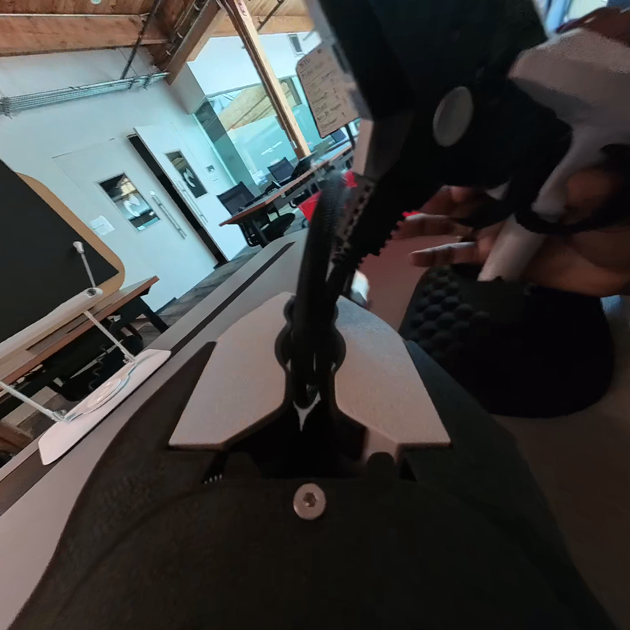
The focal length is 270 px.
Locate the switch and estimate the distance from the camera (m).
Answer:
(453, 82), 0.075 m

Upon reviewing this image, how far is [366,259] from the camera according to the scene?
430 mm

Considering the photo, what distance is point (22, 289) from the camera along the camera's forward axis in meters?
0.400

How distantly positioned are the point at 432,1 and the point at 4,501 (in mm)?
619

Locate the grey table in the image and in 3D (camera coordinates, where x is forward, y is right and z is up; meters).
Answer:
[214,315], at (0.580, -0.218, 0.000)

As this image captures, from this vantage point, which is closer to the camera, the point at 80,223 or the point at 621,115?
the point at 621,115

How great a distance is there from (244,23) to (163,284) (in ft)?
12.695

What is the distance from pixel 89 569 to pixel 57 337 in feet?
6.536

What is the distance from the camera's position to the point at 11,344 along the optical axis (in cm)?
37.5

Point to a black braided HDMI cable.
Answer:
[316, 266]

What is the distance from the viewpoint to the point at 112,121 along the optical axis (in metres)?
4.030

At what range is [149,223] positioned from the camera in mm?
4370

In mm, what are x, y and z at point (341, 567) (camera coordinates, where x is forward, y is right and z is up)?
(42, 4, -39)

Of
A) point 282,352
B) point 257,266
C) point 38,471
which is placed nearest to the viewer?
point 282,352

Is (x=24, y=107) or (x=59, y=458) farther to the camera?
(x=24, y=107)

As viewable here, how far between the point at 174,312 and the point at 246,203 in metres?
1.998

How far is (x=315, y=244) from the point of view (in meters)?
0.088

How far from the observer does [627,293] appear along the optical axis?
0.154 m

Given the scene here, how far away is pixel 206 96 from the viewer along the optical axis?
15.223 ft

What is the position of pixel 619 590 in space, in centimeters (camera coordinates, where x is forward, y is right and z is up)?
(9.6, 10.8, -9.8)
